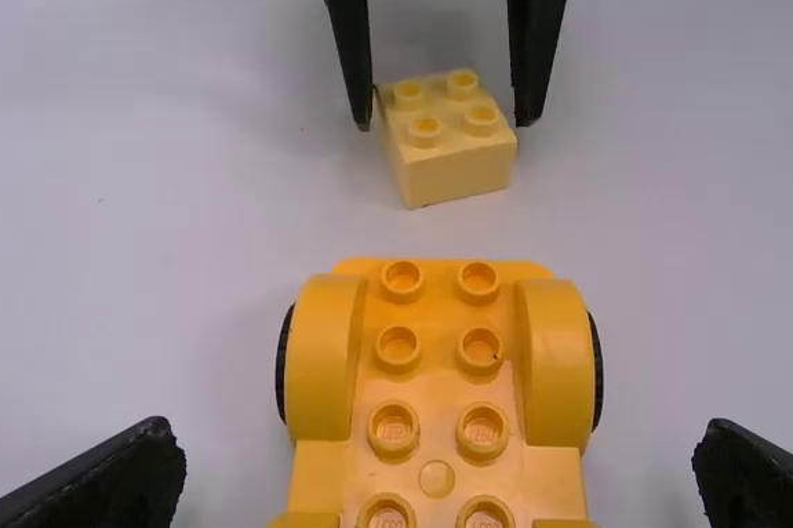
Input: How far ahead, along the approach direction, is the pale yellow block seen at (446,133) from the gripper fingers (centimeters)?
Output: 7.6
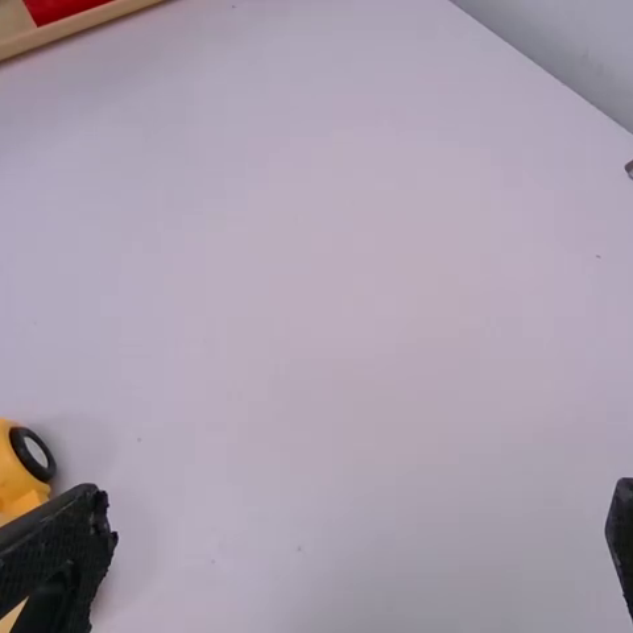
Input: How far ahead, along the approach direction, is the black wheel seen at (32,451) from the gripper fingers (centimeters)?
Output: 10.7
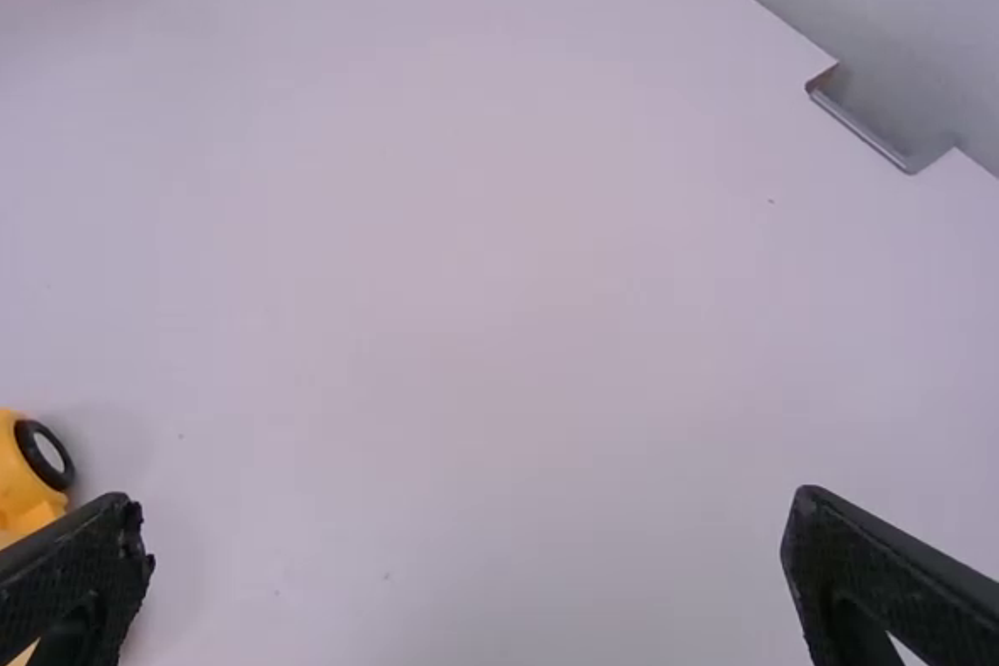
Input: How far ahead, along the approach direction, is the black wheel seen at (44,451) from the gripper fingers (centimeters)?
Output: 10.7
